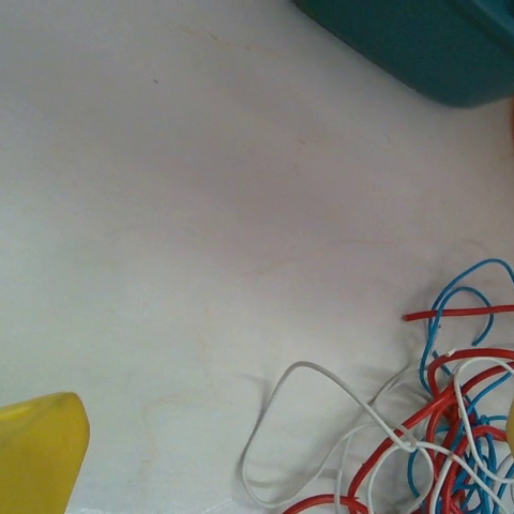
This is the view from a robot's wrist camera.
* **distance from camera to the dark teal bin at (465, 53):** 16 cm
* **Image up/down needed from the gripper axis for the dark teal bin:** up
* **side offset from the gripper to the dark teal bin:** right 6 cm
